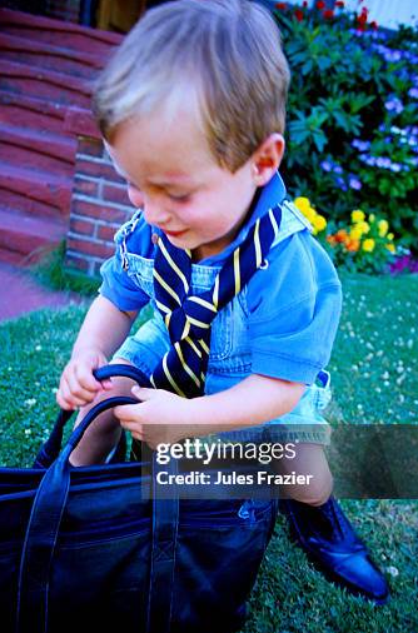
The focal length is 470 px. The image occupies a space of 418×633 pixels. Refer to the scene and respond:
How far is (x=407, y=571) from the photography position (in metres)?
1.56

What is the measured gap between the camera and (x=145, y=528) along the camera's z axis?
99 cm

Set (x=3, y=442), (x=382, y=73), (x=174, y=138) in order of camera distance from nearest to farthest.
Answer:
(x=174, y=138)
(x=3, y=442)
(x=382, y=73)

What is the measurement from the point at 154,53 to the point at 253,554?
1.09m

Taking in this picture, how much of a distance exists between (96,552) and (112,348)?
59cm

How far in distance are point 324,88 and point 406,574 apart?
13.6 feet

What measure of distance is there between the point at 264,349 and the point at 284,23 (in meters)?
4.60

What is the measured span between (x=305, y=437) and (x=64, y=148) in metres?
3.00

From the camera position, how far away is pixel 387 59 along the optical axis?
4.42m

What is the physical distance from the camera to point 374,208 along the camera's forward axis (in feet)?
15.5

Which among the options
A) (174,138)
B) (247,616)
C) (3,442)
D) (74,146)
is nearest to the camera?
(174,138)

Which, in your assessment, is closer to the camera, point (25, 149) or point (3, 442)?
point (3, 442)

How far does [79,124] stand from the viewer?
2.75 metres

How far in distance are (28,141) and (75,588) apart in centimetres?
335

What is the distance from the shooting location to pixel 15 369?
6.90 ft

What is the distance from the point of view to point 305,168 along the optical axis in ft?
14.5

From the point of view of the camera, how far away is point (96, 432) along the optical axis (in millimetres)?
1350

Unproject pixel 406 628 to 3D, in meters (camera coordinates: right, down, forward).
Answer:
(0.59, 0.93, 1.37)

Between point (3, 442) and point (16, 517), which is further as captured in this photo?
point (3, 442)

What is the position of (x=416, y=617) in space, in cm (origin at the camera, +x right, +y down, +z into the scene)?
(63, 92, 141)

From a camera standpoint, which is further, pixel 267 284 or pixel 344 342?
pixel 344 342

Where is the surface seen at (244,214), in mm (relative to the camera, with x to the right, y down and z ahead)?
(81, -233, 1085)

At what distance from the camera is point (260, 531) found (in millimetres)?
1104
